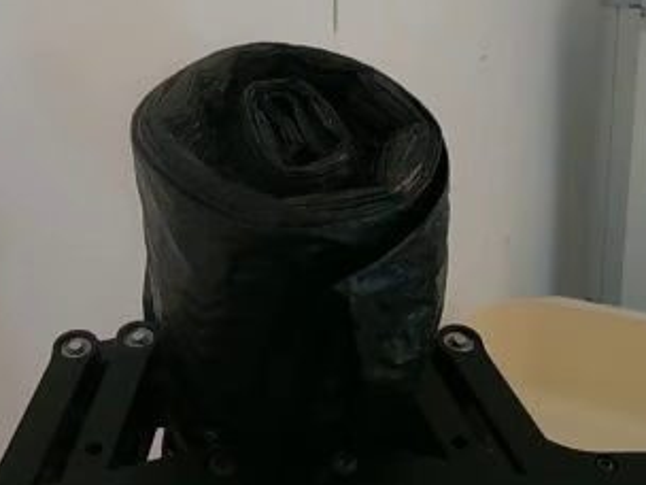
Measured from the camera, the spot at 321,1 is 401 mm away.
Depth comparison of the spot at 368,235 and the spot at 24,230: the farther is the spot at 24,230.
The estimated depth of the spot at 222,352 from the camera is 134 mm.
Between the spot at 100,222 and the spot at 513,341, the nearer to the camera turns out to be the spot at 100,222.
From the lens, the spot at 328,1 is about 408 mm away.
